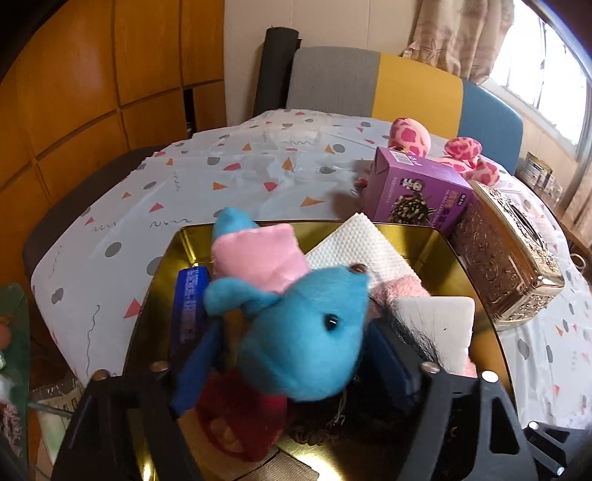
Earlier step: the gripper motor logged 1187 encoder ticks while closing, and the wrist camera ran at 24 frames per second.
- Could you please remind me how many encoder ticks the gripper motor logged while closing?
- The gripper motor logged 1187 encoder ticks while closing.
- Which object, the spot at pixel 317,353 or the spot at pixel 413,194, has more distance to the camera?
- The spot at pixel 413,194.
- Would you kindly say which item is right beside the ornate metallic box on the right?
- A purple box is right beside the ornate metallic box.
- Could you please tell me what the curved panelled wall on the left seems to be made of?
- Wood
- Now determine: the gold tray at pixel 445,269 or the blue plush toy at pixel 307,332, which is farther from the camera?
- The gold tray.
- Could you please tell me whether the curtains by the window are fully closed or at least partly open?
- At least partly open
